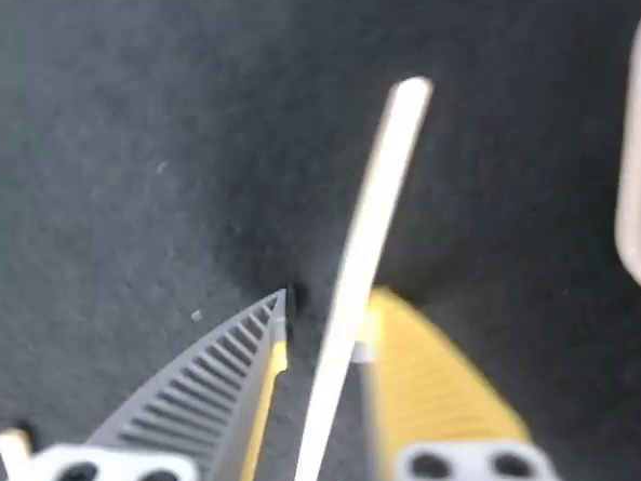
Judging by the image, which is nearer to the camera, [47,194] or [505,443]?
[505,443]

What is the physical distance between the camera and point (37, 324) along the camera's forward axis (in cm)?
12.0

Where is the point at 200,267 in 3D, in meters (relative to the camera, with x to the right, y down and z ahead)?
(-0.027, 0.006, 0.112)

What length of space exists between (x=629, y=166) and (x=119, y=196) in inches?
4.19

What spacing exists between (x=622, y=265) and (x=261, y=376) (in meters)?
0.082

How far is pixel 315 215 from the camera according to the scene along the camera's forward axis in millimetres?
106

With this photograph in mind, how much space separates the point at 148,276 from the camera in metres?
0.113

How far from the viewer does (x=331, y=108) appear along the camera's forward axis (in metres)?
0.097

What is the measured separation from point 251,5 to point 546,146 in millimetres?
63

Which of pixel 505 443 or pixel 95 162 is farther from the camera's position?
pixel 95 162

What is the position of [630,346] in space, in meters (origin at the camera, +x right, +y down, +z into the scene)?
(0.073, 0.025, 0.117)

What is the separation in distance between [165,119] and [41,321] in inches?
2.40

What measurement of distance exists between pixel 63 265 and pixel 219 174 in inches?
1.73

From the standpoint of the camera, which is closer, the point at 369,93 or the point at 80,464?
the point at 80,464

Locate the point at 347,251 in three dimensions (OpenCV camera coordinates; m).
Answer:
(0.006, 0.002, 0.110)

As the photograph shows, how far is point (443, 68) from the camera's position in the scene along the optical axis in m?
0.093

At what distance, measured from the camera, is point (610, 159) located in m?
0.099

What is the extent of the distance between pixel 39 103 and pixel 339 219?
2.59 inches

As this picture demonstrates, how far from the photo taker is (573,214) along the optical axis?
0.341ft

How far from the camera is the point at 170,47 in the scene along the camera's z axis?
0.094 meters

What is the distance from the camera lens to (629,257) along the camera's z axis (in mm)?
108
